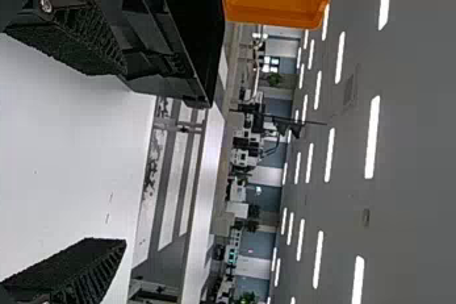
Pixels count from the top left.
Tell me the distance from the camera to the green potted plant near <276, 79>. 12449 millimeters
